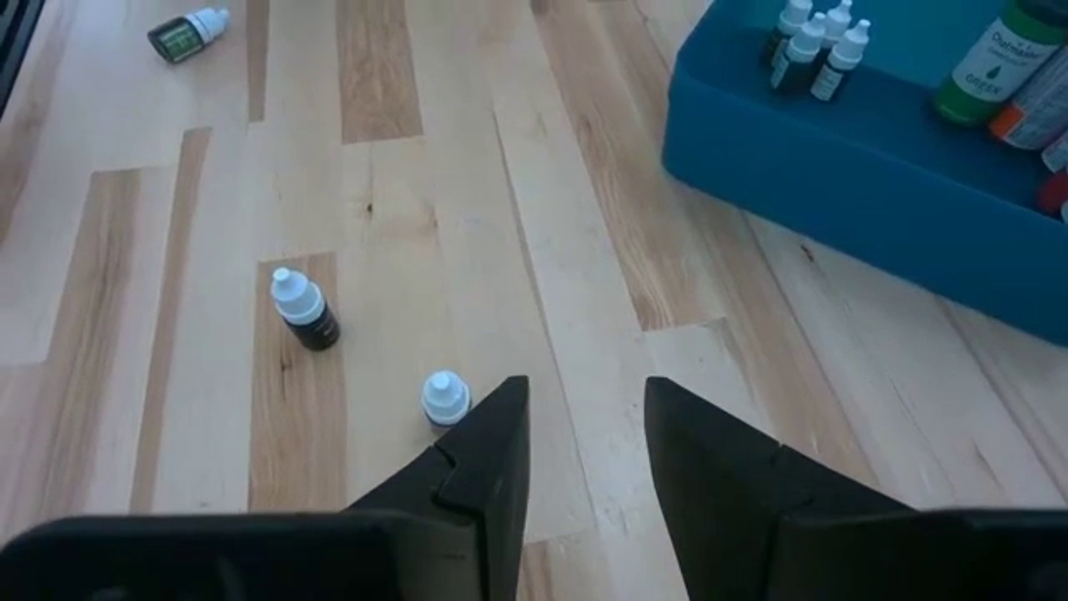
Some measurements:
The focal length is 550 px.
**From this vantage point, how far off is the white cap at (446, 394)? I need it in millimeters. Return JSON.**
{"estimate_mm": 194}

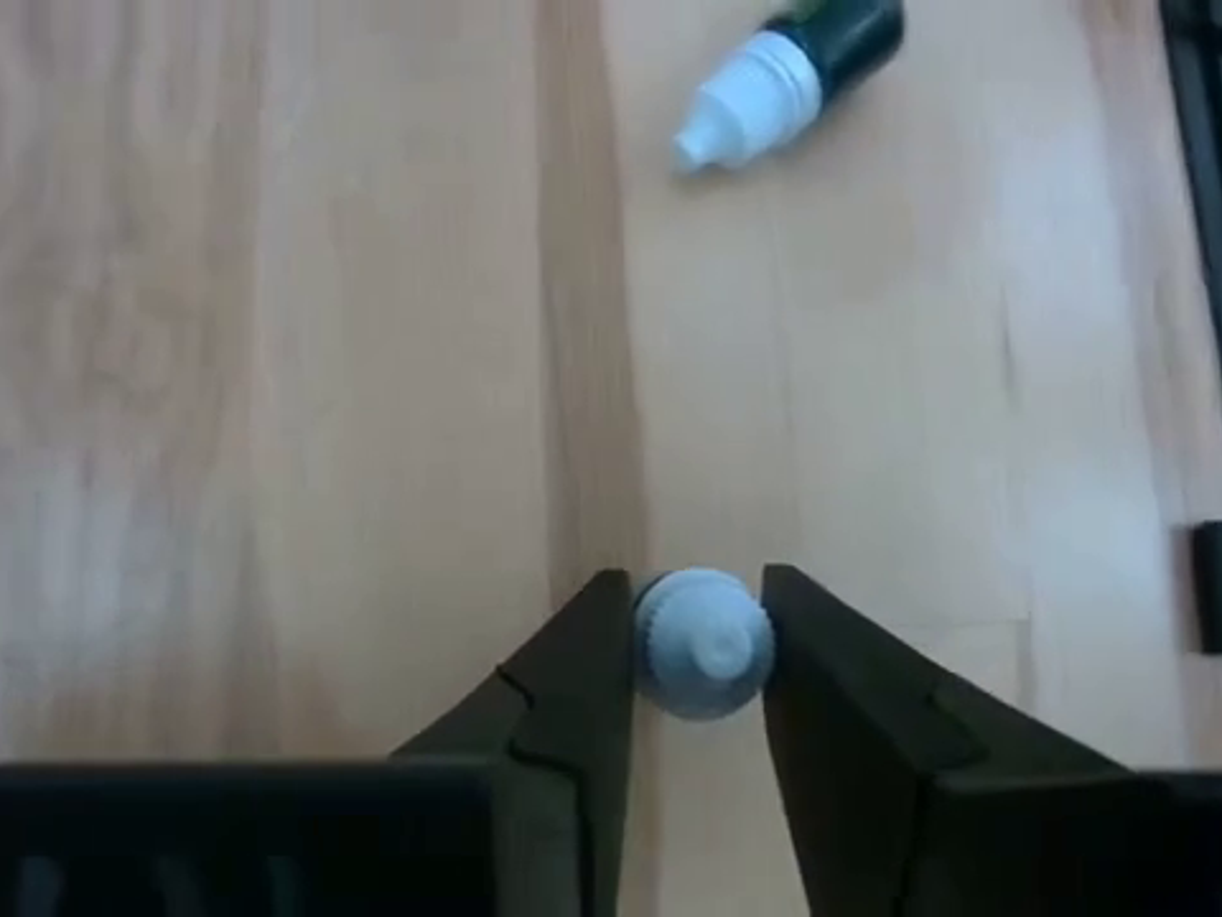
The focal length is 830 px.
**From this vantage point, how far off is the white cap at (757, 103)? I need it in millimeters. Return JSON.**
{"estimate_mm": 134}

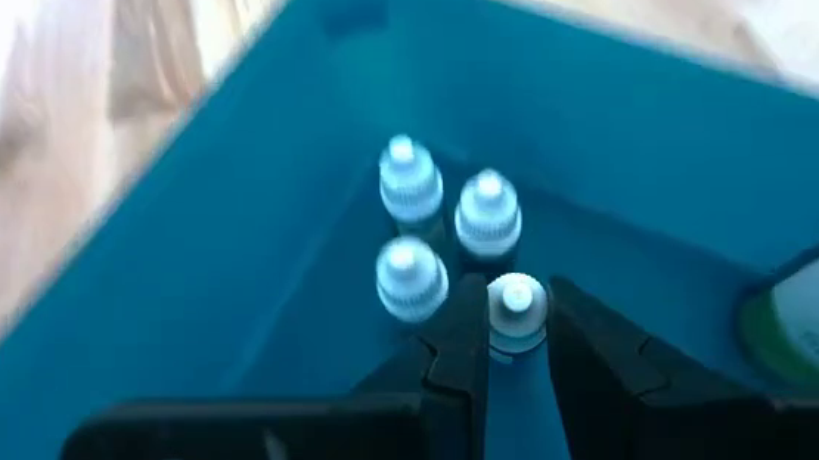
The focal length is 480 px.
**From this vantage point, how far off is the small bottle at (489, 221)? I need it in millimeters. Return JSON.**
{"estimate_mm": 116}

